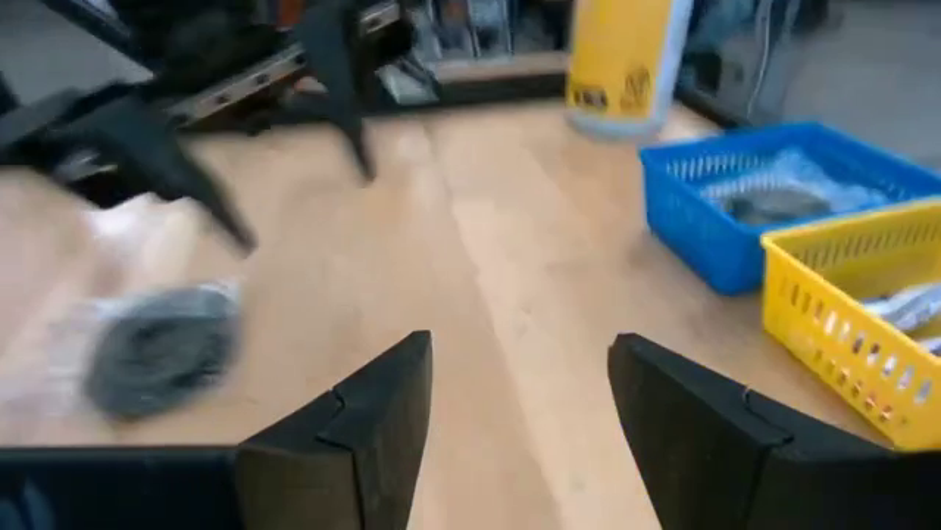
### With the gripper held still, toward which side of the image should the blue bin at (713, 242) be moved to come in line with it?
left

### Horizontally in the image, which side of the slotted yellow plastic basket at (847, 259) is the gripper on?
left

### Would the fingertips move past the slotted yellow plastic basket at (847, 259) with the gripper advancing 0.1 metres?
No.

